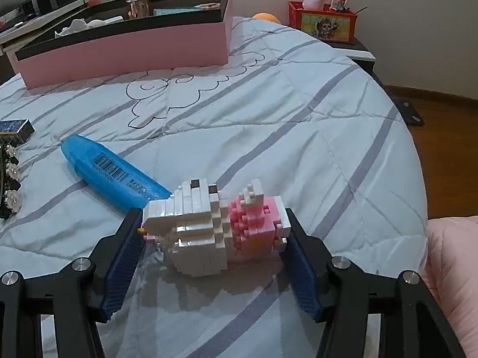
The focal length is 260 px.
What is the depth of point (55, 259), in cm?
11.0
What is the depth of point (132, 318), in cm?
8.7
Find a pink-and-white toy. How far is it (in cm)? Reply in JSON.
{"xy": [201, 232], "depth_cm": 9.0}
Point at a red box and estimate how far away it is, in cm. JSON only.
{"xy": [324, 24], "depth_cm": 104.3}
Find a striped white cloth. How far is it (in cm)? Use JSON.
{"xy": [292, 115], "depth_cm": 17.5}
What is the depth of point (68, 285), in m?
0.062
